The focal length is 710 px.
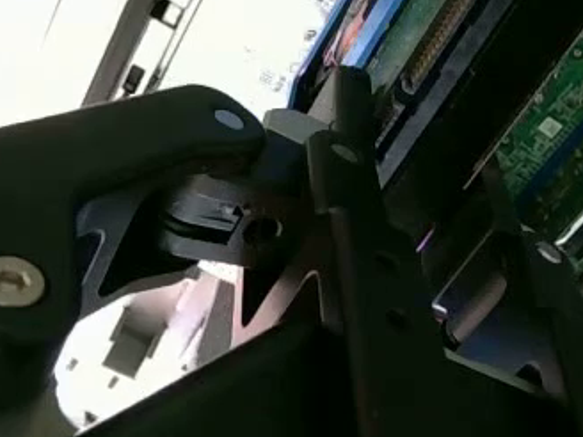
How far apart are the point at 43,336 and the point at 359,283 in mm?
36

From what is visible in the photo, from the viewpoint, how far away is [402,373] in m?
0.076

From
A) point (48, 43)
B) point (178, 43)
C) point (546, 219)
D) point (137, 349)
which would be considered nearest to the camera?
point (178, 43)

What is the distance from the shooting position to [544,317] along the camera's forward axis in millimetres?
100

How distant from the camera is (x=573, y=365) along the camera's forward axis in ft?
0.293

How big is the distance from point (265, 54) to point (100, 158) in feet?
0.755

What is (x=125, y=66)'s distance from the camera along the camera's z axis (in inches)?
12.35

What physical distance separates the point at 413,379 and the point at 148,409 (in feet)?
0.090

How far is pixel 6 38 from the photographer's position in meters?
0.498

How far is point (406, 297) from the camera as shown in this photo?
0.087m

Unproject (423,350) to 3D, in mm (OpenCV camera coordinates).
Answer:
(15, 15, 80)

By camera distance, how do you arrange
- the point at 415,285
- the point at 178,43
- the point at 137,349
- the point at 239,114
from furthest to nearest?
the point at 137,349 → the point at 178,43 → the point at 239,114 → the point at 415,285

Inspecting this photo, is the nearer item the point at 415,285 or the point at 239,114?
the point at 415,285

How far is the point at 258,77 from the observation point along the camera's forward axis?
1.045 feet

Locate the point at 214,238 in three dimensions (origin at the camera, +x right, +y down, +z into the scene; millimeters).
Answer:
(-13, 3, 119)

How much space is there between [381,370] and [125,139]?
1.87 inches

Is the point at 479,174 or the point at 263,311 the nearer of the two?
the point at 263,311

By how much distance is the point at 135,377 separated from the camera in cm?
60.1

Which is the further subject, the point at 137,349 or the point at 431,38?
the point at 137,349

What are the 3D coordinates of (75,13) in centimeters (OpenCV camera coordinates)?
(-14.4, -13.8, 48.1)

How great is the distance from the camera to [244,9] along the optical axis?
11.90 inches

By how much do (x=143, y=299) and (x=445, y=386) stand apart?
21.41 inches

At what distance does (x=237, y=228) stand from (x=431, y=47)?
5.2 centimetres
